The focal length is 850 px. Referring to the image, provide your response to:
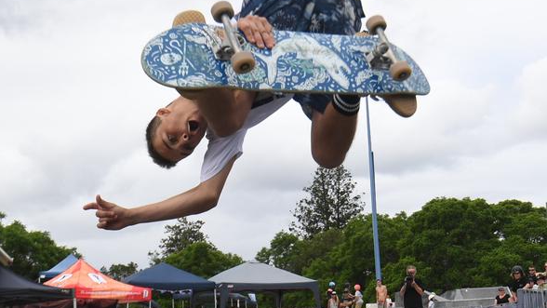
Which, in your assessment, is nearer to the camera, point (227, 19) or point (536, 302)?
point (227, 19)

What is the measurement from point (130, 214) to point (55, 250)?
49.6 metres

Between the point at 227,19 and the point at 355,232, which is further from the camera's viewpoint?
the point at 355,232

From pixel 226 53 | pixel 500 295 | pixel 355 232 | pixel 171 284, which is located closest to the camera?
pixel 226 53

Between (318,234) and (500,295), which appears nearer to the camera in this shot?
(500,295)

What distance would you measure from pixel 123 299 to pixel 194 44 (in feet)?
55.9

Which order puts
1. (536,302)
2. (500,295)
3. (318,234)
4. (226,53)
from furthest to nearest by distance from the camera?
(318,234), (500,295), (536,302), (226,53)

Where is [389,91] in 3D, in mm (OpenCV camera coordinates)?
(943, -506, 6846)

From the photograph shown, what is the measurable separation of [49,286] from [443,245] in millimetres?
37742

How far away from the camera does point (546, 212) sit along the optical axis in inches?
2287

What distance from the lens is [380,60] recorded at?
684cm

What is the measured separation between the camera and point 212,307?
5255 centimetres

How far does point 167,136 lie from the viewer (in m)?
7.34

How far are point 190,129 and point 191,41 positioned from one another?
44.7 inches

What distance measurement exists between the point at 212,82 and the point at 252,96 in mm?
792

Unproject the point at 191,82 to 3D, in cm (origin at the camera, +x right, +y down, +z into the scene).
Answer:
(-60, -53, 630)

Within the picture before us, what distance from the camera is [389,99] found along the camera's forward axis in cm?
697

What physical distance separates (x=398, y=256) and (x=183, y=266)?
61.2 feet

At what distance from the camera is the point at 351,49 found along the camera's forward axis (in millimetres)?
6961

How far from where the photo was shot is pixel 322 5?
23.4 feet

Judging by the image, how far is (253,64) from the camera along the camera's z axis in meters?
6.24

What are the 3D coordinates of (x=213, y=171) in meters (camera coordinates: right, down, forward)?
(-0.51, 0.15, 7.46)

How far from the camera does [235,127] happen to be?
7.14 meters
